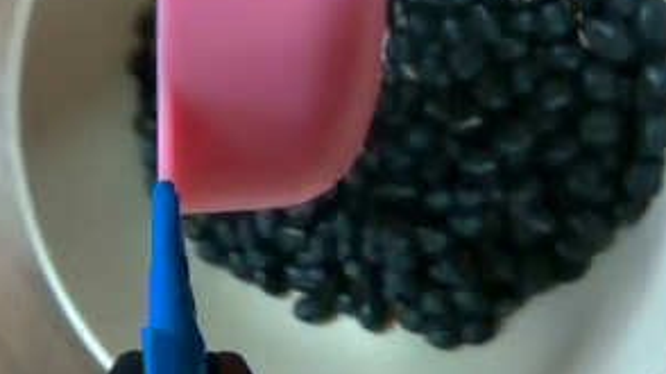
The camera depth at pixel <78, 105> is 19.8 cm.
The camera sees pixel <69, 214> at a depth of 19.0 cm.
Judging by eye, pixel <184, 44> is 11.1 cm from the camera.
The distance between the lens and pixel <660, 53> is 17.5 cm.
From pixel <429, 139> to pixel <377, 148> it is 1.5 cm.
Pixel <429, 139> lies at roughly 19.3 cm from the camera.
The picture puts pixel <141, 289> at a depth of 19.8 cm.
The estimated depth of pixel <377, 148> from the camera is 20.1 cm.
